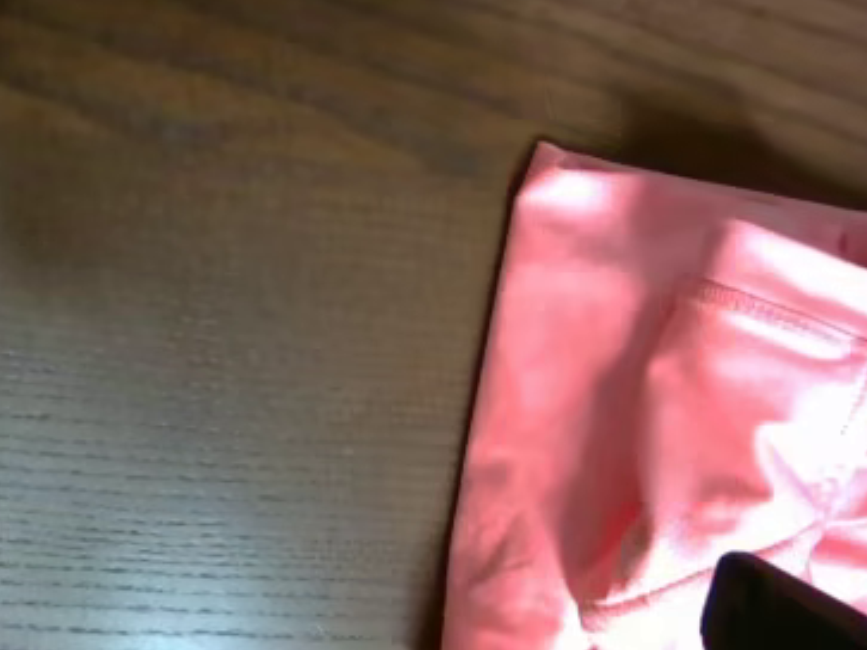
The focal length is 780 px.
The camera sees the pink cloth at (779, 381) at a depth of 0.17 meters.
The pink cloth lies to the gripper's right.
